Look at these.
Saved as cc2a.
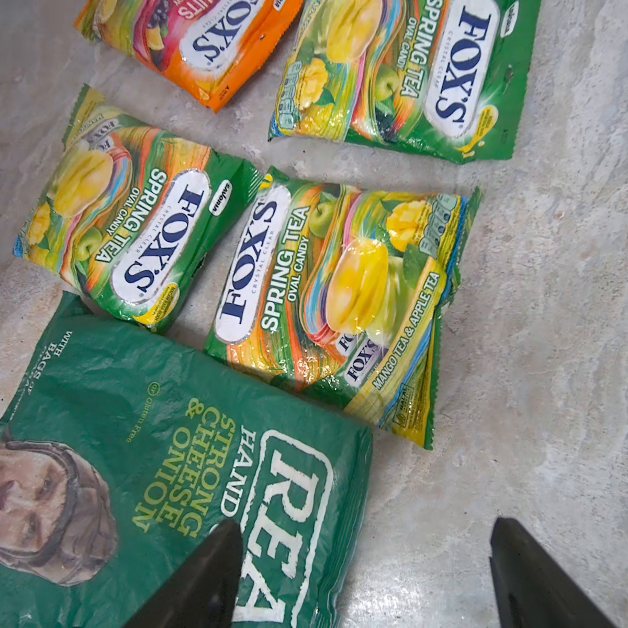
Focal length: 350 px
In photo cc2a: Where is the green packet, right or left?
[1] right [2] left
[2] left
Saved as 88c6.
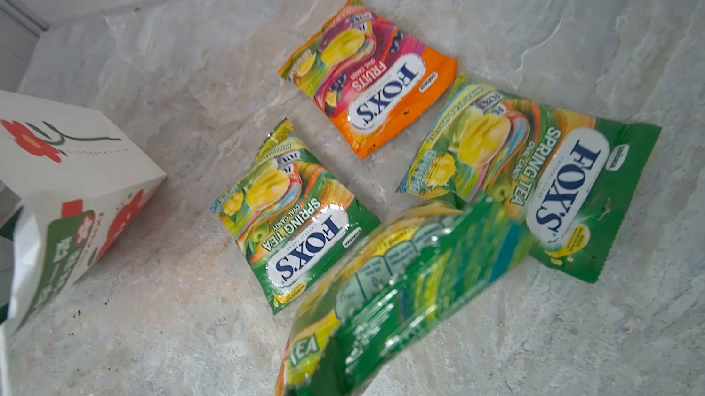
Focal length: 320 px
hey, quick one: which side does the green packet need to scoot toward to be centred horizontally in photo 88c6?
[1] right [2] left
[2] left
